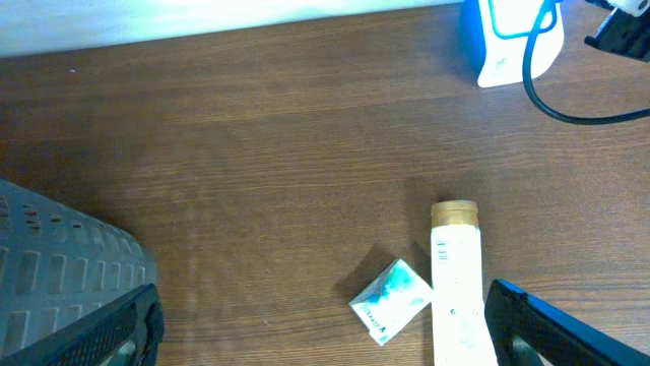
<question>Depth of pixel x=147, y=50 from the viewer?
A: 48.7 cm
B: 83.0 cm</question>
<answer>A</answer>
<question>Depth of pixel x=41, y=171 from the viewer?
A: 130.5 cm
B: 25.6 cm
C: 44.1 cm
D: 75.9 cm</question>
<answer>C</answer>
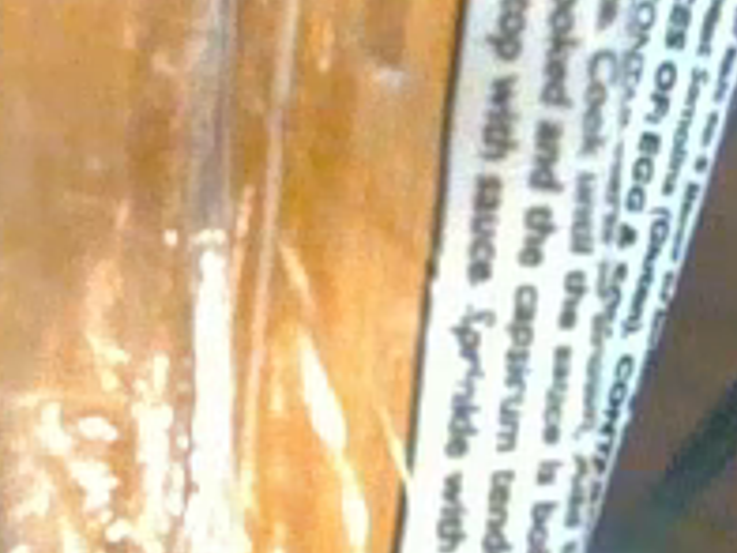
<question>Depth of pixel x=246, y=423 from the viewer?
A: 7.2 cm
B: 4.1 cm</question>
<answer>A</answer>
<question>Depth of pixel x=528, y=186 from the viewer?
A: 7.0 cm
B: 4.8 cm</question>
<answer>A</answer>
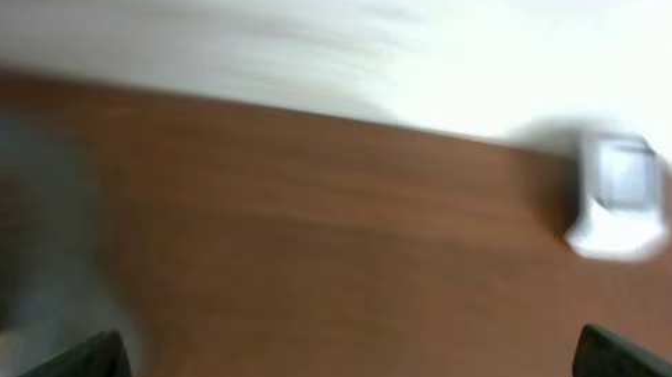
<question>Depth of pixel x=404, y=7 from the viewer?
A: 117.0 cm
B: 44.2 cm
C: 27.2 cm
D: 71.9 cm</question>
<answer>B</answer>
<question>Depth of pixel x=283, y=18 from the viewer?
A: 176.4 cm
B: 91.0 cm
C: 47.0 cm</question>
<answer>C</answer>
